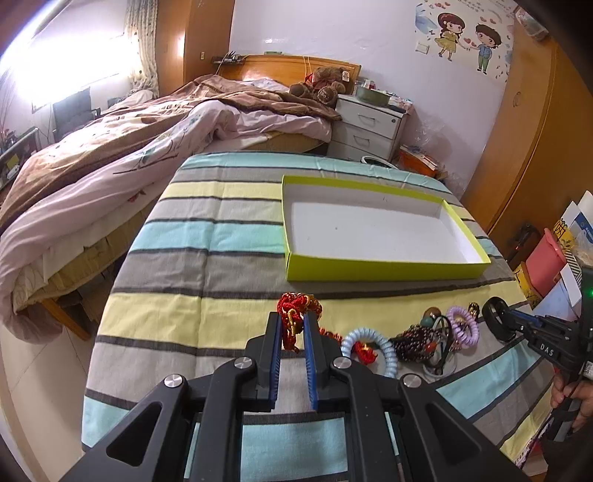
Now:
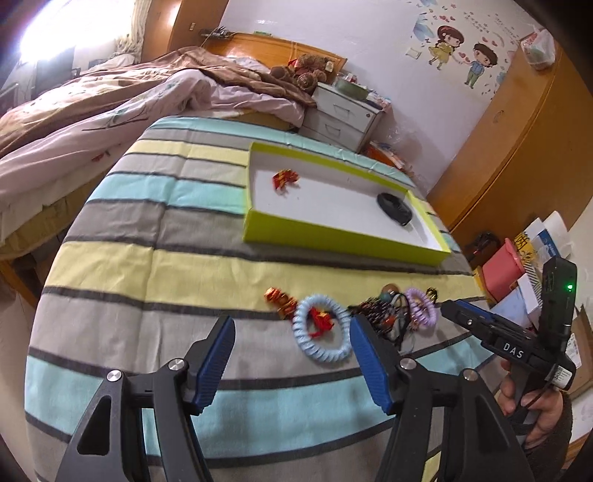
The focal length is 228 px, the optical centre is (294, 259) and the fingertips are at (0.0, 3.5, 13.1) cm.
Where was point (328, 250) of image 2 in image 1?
[370, 280]
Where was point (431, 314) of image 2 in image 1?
[474, 332]
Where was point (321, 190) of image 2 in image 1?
[358, 215]
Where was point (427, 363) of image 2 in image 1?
[469, 381]
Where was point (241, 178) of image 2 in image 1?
[277, 214]
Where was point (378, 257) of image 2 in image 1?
[419, 280]
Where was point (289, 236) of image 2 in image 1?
[331, 273]
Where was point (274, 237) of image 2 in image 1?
[316, 275]
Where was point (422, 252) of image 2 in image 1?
[462, 268]
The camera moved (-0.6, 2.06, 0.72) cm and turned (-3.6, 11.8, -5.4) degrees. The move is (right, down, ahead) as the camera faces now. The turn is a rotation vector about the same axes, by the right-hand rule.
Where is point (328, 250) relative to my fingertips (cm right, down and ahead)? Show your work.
Same point in image 1: (370, 280)
Lens distortion: small
With the camera's turn undone = (370, 280) rotated by (3.6, -11.8, 5.4) degrees = (319, 270)
Shift in y = 270 − 250 = 20 px
Pixels from centre = 270 − 259 = 11 px
Depth = (focal length × move down − pixels from centre × move ahead) ÷ shift = (228 × 2.06 − 11 × 0.72) ÷ 20 = (469.68 − 7.92) ÷ 20 = 461.76 ÷ 20 = 23.1 cm
Right of the camera ≈ 3.6 cm
Down from the camera ≈ -0.9 cm
Offset = (right, down, depth) − fingertips = (3.6, -0.9, 23.1) − (0.0, 3.5, 13.1) = (3.6, -4.4, 10.0) cm
Would closing now pinch that exact spot? no
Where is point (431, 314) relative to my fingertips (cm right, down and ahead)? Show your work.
Same point in image 1: (474, 332)
Lens distortion: too large to triangulate
Estimated depth ≈ 21.1 cm
Right of the camera ≈ 15.1 cm
Down from the camera ≈ 6.0 cm
Offset = (right, down, depth) − fingertips = (15.1, 6.0, 21.1) − (0.0, 3.5, 13.1) = (15.1, 2.5, 8.0) cm
Would closing now pinch that exact spot? no
